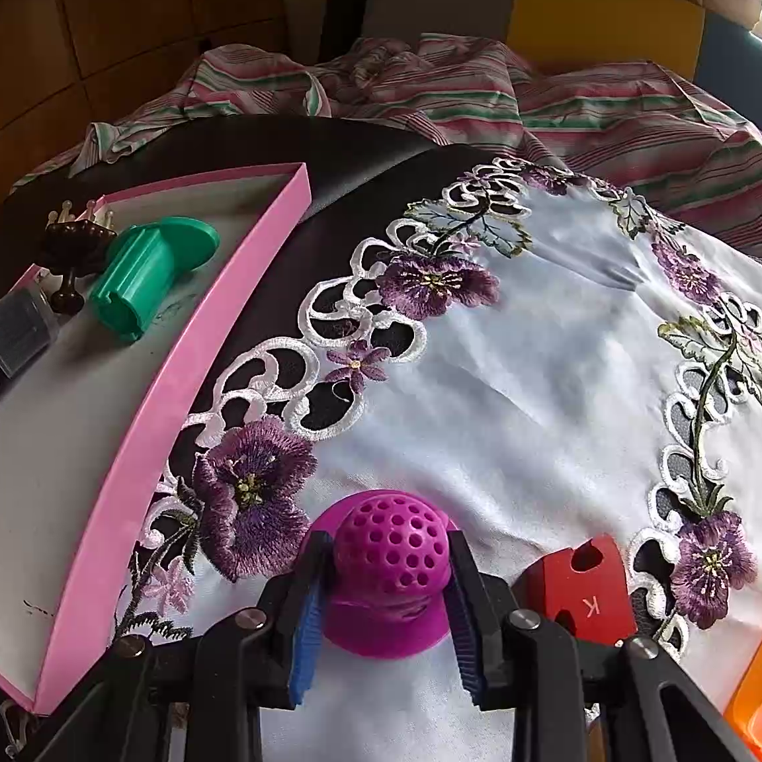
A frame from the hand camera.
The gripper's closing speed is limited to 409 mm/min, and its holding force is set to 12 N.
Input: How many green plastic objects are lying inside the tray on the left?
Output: One
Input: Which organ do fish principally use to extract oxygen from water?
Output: Gills
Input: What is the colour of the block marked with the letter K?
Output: The block marked with the letter K is red.
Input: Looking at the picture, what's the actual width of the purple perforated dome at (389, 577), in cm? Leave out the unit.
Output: 3.1
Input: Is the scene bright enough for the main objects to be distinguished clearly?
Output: Yes, it is
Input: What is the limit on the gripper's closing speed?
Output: The gripper's closing speed is limited to 409 mm/min.
